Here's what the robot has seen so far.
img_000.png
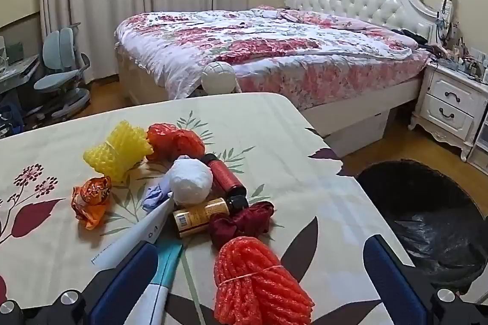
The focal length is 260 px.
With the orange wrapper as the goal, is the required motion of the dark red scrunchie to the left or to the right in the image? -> Left.
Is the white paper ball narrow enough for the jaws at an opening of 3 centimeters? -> No.
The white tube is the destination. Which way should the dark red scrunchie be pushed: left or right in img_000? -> Left.
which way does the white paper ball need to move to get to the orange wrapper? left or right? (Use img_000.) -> Left.
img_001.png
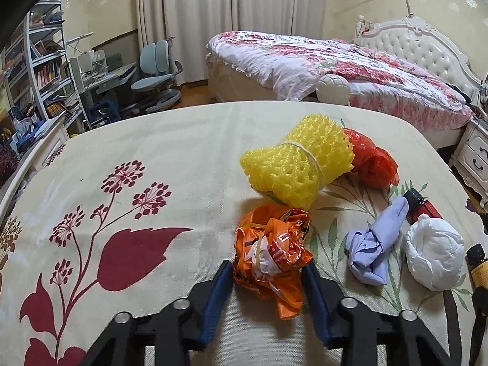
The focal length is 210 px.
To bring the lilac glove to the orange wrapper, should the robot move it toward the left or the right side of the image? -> Left.
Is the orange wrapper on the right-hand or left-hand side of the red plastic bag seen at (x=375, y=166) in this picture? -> Left.
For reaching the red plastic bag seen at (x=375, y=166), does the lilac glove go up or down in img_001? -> Up.
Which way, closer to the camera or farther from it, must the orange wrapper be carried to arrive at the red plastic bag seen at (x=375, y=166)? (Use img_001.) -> Farther.
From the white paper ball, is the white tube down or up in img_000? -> Down.
